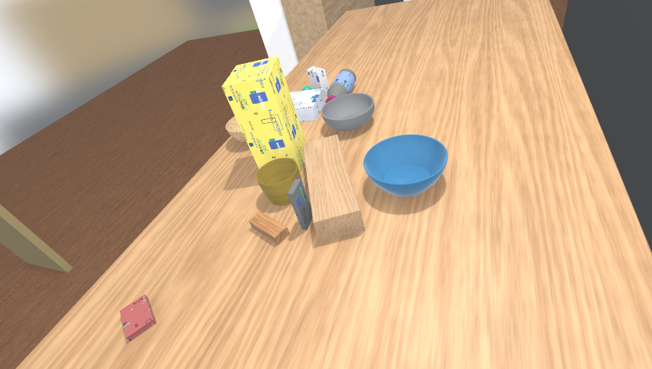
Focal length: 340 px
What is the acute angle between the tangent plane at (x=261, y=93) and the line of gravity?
Approximately 0 deg

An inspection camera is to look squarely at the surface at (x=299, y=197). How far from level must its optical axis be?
Approximately 0 deg

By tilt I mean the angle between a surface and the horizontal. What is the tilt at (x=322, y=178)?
Approximately 0 deg

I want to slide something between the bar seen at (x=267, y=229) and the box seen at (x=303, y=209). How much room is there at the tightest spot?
Approximately 0.8 inches

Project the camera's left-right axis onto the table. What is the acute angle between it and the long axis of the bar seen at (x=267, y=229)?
Approximately 43 deg

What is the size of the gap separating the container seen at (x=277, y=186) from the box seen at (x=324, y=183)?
Approximately 0.5 inches

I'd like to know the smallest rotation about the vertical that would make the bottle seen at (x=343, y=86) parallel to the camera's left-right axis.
Approximately 72 deg

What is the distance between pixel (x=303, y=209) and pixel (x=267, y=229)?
Approximately 2.6 inches

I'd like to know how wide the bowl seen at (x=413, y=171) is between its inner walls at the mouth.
Approximately 4.9 inches

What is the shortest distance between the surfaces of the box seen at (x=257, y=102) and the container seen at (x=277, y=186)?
Approximately 0.9 inches

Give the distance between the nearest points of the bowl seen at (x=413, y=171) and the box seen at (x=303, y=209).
Approximately 3.9 inches

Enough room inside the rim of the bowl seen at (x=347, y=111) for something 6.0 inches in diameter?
No

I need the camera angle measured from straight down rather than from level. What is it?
Approximately 52 deg

